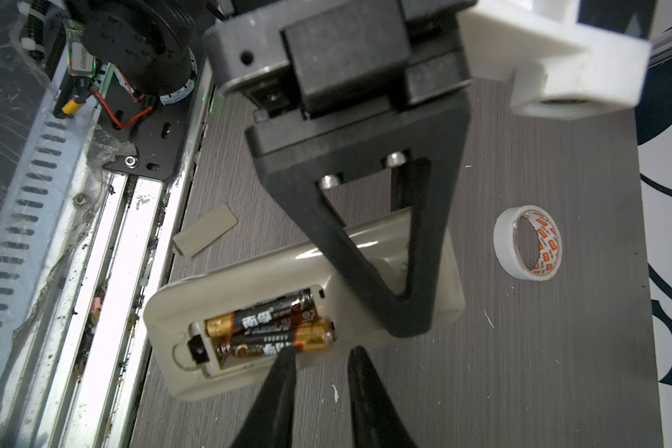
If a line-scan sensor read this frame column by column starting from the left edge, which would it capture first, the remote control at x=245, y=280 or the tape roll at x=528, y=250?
The remote control
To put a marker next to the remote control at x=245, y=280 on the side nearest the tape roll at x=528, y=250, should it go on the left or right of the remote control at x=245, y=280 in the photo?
Right
